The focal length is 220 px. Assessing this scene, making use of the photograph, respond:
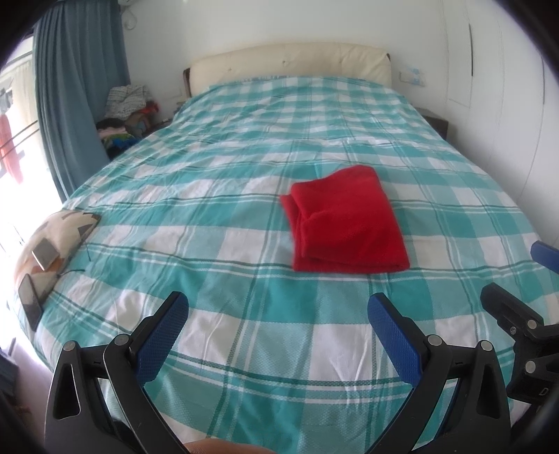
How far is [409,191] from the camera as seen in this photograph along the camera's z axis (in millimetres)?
425

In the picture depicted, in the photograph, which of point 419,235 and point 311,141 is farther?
point 311,141

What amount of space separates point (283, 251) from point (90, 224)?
1.987 feet

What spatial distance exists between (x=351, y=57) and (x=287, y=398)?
5.977ft

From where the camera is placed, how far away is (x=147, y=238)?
412mm

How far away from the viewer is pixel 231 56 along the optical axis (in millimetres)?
1262

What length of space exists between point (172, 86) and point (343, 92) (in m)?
1.60

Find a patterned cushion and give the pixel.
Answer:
(56, 234)

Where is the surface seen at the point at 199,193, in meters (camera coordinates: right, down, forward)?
(-0.189, -0.096, 0.503)

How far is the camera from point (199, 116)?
1229 mm

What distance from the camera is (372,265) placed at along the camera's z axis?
0.29 metres

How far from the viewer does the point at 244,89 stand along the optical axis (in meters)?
1.27

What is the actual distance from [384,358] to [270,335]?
0.15 meters

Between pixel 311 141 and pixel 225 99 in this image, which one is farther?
pixel 225 99

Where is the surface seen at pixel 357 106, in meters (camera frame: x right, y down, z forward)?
(0.480, -0.746, 1.059)

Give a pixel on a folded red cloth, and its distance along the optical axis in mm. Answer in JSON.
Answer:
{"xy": [344, 218], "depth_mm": 336}

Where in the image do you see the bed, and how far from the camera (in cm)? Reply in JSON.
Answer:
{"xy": [245, 182], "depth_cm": 50.8}

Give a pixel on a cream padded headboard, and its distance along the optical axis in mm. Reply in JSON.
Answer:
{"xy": [290, 65], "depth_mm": 1223}

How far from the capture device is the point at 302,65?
1214 mm

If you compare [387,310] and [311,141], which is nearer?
[387,310]

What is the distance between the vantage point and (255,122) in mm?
958

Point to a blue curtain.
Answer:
(70,98)
